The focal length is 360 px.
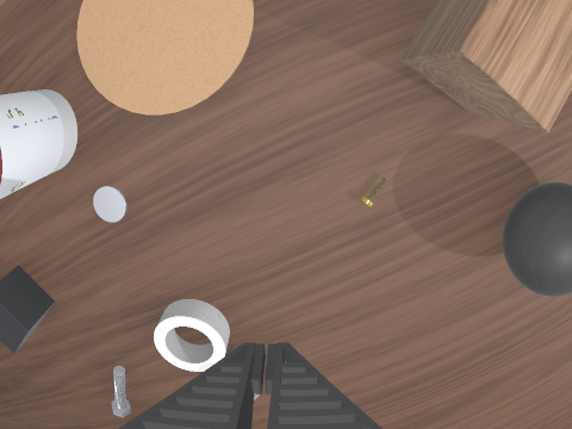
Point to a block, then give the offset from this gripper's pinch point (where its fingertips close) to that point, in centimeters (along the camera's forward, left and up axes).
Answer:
(508, 54), offset (0.7, -8.3, 9.4)

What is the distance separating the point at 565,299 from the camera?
22.2 cm

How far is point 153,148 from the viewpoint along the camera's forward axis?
0.19 m

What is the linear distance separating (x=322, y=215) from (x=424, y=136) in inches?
2.83

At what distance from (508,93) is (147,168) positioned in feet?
0.59

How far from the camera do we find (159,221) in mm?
203

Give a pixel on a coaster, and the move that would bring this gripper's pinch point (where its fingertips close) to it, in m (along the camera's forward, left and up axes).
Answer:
[162, 49], offset (0.071, 0.059, 0.122)

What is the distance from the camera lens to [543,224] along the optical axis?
14.8cm

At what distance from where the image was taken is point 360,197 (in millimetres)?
196

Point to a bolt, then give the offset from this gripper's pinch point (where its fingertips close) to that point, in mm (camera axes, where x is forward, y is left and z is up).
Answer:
(373, 193), offset (97, -53, 48)

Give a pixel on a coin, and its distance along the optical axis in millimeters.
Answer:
(110,204), 197 millimeters

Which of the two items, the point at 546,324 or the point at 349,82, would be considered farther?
the point at 546,324

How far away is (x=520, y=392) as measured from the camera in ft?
0.86

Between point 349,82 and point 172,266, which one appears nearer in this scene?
point 349,82

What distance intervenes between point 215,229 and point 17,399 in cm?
33.4

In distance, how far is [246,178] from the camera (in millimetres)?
193

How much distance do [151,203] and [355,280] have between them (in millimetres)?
130

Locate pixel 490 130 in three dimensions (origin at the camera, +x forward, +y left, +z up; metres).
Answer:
(0.179, -0.117, 0.048)

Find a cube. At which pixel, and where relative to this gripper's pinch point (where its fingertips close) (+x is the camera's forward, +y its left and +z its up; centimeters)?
(14, 308), offset (9.9, 18.2, -2.7)

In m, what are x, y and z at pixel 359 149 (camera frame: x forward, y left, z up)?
(0.186, -0.039, 0.035)

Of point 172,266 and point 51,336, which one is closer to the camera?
point 172,266

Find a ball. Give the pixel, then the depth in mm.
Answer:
(554, 238), 143 mm

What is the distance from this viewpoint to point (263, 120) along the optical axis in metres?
0.18
